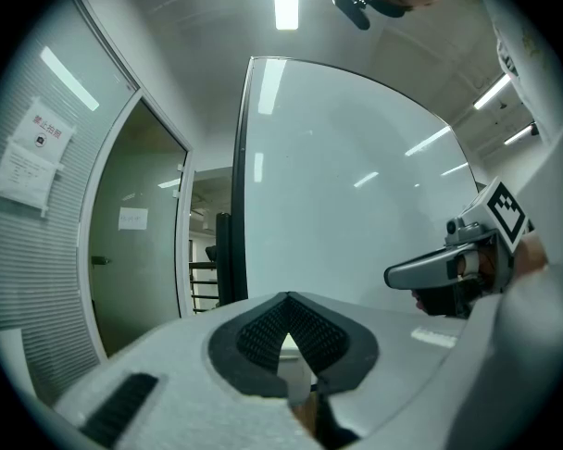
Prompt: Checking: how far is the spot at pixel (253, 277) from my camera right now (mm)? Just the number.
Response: 186

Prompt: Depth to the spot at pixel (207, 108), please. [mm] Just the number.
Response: 1485

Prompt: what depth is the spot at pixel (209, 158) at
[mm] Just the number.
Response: 1599

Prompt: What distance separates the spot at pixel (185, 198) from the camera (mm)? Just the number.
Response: 1371

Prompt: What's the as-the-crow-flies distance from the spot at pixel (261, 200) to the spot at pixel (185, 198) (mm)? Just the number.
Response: 1581

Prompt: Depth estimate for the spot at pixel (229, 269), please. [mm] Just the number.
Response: 176

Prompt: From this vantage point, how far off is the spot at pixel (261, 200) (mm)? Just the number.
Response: 206

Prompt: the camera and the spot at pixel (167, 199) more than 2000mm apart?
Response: no

